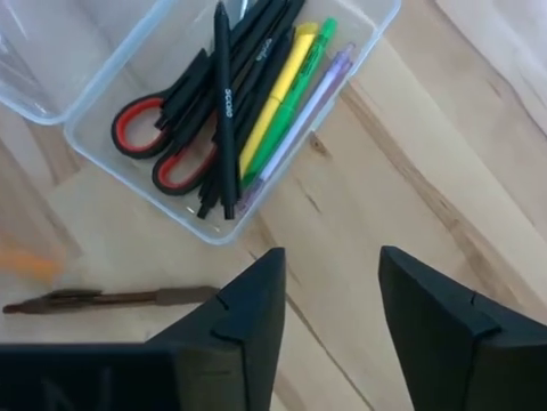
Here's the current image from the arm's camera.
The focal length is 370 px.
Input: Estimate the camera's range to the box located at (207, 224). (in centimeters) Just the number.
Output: 26.3
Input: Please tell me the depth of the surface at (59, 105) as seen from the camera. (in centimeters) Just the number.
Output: 27.2
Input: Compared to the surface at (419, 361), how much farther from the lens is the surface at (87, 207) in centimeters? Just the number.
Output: 18.8
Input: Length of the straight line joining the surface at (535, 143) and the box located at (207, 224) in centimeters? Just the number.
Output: 25.1
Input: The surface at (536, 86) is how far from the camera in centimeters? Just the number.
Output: 26.8
